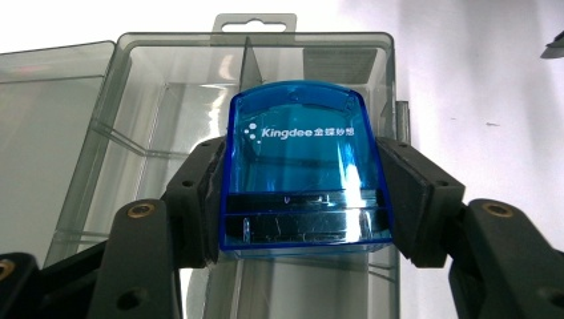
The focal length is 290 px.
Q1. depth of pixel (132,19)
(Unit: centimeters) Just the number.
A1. 19.9

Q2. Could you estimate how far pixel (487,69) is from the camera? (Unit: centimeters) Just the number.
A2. 15.8

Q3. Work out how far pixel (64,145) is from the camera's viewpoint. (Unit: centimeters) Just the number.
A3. 17.3

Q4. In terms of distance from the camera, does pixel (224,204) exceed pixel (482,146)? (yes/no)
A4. no

